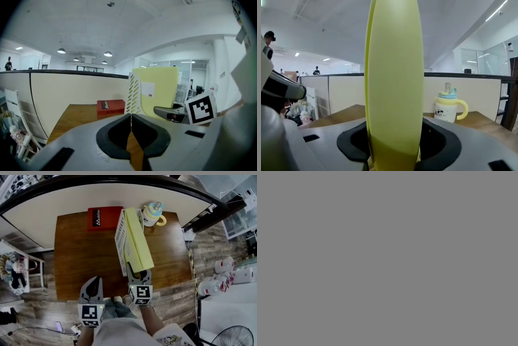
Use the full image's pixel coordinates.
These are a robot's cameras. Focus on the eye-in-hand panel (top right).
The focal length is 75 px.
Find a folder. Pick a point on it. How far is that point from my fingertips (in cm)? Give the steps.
Where the fingertips would meet: pixel (390, 115), depth ≈ 10.7 cm
Folder: pixel (393, 77), depth ≈ 6.3 cm
Forward = object depth - fingertip depth = 6.3 - 10.7 = -4.4 cm
Right of the fingertips ≈ 0.5 cm
Down from the fingertips ≈ -5.5 cm
Total distance = √(forward² + right² + down²) = √((-4.4)² + 0.5² + (-5.5)²) = 7.1 cm
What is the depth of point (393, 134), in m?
0.062
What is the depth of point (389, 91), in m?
0.063
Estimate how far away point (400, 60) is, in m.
0.063
